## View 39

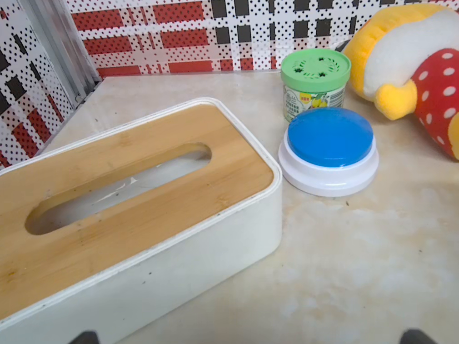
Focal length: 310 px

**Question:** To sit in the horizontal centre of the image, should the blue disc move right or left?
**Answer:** left

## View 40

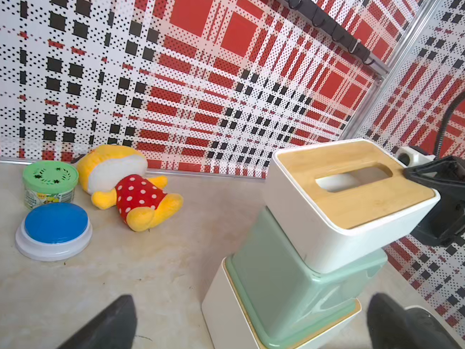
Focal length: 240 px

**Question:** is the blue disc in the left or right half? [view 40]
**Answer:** left

